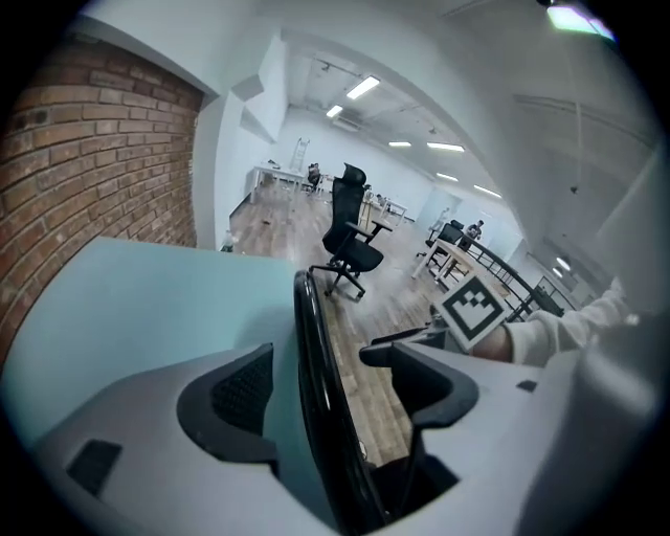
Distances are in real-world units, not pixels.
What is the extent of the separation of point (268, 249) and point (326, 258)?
760 millimetres

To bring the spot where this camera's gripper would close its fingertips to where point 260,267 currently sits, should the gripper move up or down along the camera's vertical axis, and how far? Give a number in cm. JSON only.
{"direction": "up", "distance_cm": 5.3}

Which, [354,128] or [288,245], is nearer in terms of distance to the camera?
[288,245]

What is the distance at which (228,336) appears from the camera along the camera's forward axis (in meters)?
0.268

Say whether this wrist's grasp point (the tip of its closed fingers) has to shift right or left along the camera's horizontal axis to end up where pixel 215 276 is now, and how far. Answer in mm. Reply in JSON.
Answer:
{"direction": "left", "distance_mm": 323}

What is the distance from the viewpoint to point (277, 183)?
517.5cm

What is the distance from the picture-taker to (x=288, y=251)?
6.439 ft

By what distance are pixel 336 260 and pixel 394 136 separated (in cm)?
667.1

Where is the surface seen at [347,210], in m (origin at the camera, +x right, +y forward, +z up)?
(0.130, 1.500, 0.555)

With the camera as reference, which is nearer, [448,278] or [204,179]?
[204,179]

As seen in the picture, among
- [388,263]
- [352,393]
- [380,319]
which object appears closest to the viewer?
[352,393]

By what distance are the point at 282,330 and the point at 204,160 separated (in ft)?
4.546

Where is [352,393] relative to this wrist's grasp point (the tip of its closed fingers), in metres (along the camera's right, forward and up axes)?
(0.114, 0.771, -0.782)

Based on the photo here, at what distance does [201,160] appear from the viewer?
847mm

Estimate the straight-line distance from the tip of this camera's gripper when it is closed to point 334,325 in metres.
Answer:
1.270

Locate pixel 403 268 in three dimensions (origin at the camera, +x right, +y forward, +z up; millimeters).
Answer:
(1266, 2729, -24)

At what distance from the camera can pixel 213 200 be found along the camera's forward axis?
1064 mm

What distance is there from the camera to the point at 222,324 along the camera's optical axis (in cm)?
28.2

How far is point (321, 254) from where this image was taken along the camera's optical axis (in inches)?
85.91

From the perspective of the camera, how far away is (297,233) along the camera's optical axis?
8.088 feet

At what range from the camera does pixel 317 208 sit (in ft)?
13.305

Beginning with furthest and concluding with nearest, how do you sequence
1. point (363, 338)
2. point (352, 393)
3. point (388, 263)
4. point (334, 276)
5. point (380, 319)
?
point (388, 263), point (334, 276), point (380, 319), point (363, 338), point (352, 393)

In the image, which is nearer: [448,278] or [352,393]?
[352,393]

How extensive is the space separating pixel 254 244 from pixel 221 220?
0.570 metres

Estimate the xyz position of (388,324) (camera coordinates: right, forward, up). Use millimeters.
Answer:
(561, 1511, -581)

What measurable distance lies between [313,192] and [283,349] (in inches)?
246.21

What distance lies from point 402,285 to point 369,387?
162.4cm
